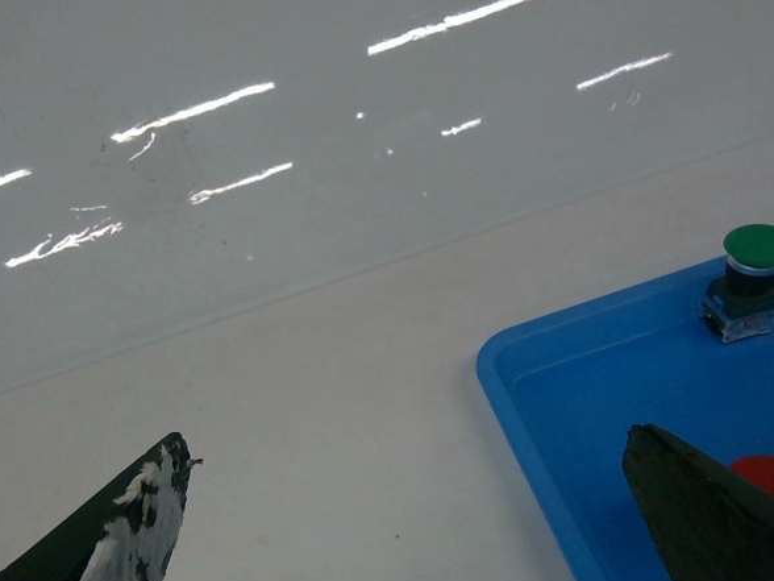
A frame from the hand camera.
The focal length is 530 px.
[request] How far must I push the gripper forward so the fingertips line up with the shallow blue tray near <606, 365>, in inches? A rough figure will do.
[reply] 9
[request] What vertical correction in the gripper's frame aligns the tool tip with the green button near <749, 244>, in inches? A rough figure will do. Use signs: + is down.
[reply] 2
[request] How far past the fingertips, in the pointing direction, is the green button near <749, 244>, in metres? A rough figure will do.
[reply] 0.23
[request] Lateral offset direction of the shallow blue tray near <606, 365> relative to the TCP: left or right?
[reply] right
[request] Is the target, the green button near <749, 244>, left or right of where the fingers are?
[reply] right
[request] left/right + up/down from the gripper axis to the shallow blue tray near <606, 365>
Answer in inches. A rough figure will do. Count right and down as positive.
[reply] (6, 6)
